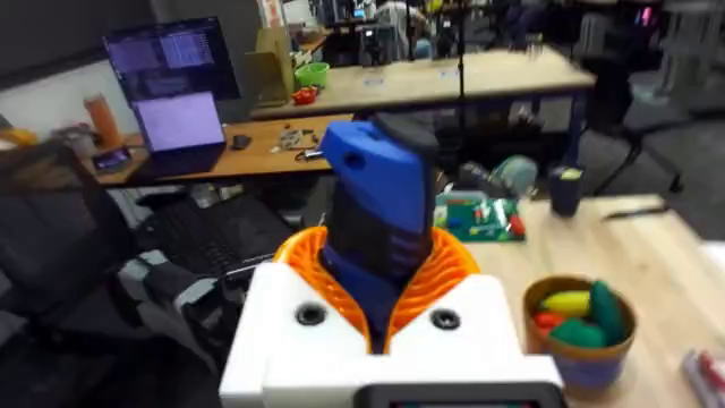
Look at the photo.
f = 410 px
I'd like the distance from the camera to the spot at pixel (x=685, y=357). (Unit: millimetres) 542 millimetres
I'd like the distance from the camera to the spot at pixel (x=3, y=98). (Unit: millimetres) 1745 millimetres
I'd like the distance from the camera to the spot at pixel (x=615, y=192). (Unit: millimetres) 2381 millimetres
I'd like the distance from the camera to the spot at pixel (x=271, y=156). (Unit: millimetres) 1598 millimetres
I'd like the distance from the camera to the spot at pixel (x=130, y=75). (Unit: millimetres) 1761 millimetres
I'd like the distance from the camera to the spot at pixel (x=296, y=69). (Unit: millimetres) 2420 millimetres
